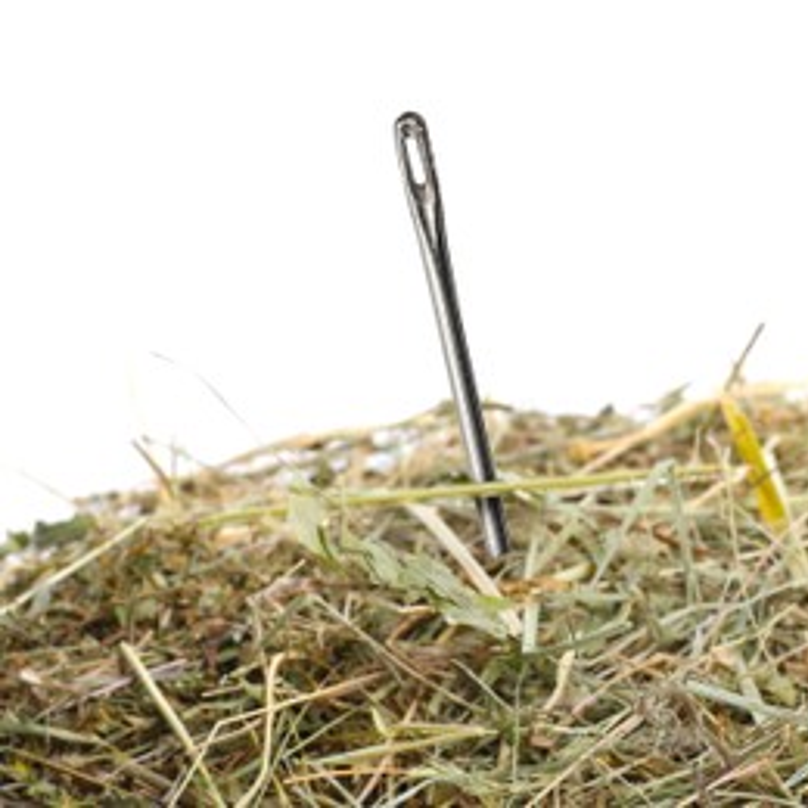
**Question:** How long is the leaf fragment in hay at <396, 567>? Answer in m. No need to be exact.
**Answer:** 0.03

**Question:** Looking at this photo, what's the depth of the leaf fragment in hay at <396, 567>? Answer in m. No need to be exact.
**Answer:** 0.41

